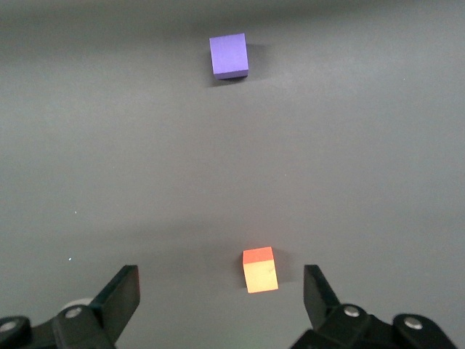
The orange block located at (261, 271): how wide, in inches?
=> 2.5in
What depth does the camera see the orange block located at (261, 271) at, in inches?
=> 21.7in
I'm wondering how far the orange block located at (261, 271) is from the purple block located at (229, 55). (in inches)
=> 15.9in
